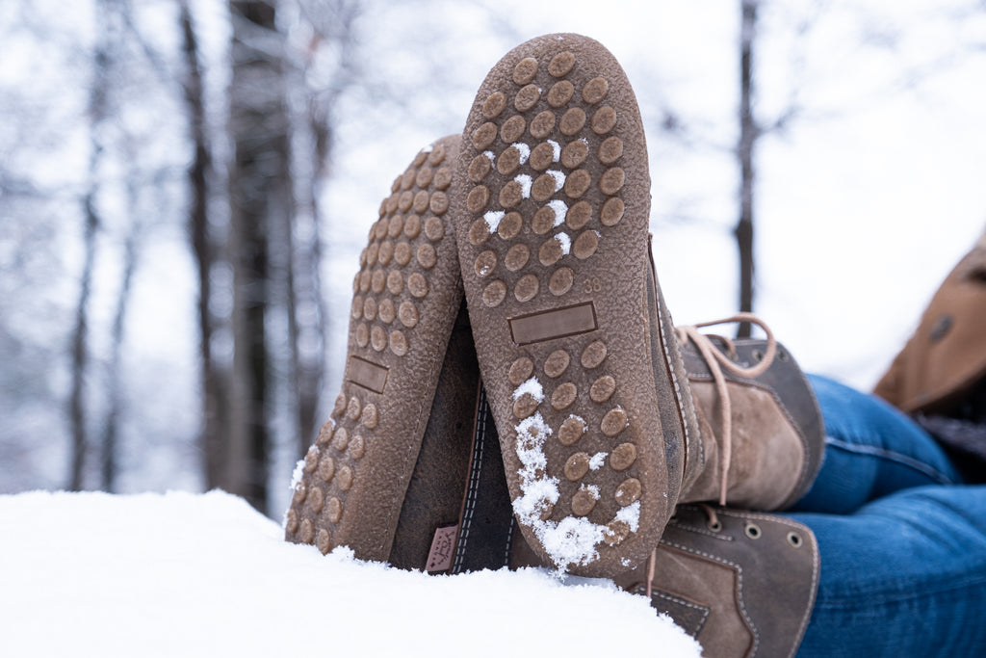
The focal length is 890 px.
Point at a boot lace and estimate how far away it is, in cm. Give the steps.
Position in the image: (720, 378)
Edge pixels: (724, 504), (726, 319)
Size in pixels = sqrt((726 - 724)**2 + (504 - 319)**2) = 185 px
Physical size ~ 11.9 cm
Depth = focal length * physical size / size in pixels = 890 * 11.9 / 185 = 57.2 cm
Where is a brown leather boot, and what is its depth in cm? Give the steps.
Position in the image: (572, 302)
Edge pixels: (536, 39), (604, 571)
Size in pixels = sqrt((604 - 536)**2 + (571 - 39)**2) = 536 px
Physical size ~ 28.0 cm
Depth = focal length * physical size / size in pixels = 890 * 28.0 / 536 = 46.5 cm
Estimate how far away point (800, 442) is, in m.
0.595
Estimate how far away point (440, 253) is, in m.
0.496
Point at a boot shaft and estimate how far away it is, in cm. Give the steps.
Position in the image: (752, 425)
Edge pixels: (739, 340), (768, 508)
Size in pixels = sqrt((768 - 739)**2 + (508 - 340)**2) = 170 px
Physical size ~ 11.1 cm
Depth = focal length * physical size / size in pixels = 890 * 11.1 / 170 = 58.1 cm
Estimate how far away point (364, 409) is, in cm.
50.3
